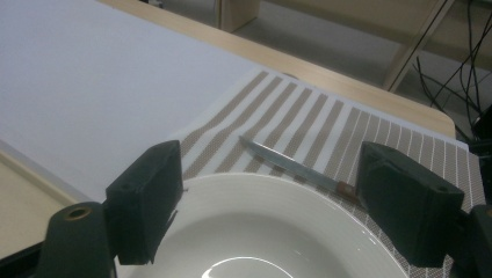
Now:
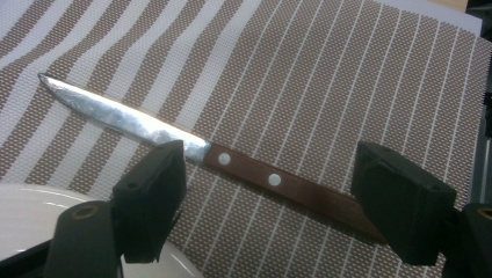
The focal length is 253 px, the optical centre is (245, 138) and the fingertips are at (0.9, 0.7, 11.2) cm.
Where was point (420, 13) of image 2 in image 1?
[433, 136]
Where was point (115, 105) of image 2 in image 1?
[281, 156]
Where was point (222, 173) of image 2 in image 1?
[346, 197]
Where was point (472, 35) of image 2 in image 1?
[464, 150]
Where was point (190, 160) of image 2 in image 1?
[326, 188]
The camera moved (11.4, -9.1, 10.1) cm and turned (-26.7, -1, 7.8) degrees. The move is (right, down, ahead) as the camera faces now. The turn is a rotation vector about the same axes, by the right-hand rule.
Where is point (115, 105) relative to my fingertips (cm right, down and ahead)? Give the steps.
In image 1: (281, 156)
Lens distortion: small
Corrected for the turn = (281, 156) rotated by (26.7, 1, -7.8) degrees = (283, 27)
Parallax in x = 283 - 115 = 168 px
Pixels from centre = 283 - 245 = 38 px
Depth = (focal length * move right - pixels from centre * move ahead) / parallax = (253 * 11.4 - 38 * 10.1) / 168 = (2884.2 - 383.8) / 168 = 2500.4 / 168 = 14.9 cm
Right of the camera = (x - centre x) * depth / focal length = (115 - 245) * 14.9 / 253 = -7.7 cm
Down from the camera = (y - centre y) * depth / focal length = (105 - 138) * 14.9 / 253 = -1.9 cm
From the fingertips = (right, down, depth) - fingertips = (-7.7, -1.9, 14.9) - (0.9, 0.7, 11.2) = (-8.6, -2.6, 3.7) cm
If I closed now, would that point be between the fingertips? no
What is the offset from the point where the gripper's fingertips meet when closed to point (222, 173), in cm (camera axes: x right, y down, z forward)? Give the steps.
In image 1: (346, 197)
Lens distortion: small
Corrected for the turn = (346, 197) rotated by (26.7, 1, -7.8) degrees = (352, 62)
Parallax in x = 352 - 222 = 130 px
Pixels from centre = 352 - 245 = 107 px
Depth = (focal length * move right - pixels from centre * move ahead) / parallax = (253 * 11.4 - 107 * 10.1) / 130 = (2884.2 - 1080.7) / 130 = 1803.5 / 130 = 13.9 cm
Right of the camera = (x - centre x) * depth / focal length = (222 - 245) * 13.9 / 253 = -1.3 cm
Down from the camera = (y - centre y) * depth / focal length = (173 - 138) * 13.9 / 253 = 1.9 cm
From the fingertips = (right, down, depth) - fingertips = (-1.3, 1.9, 13.9) - (0.9, 0.7, 11.2) = (-2.2, 1.2, 2.7) cm
If I closed now, would that point be between the fingertips? no
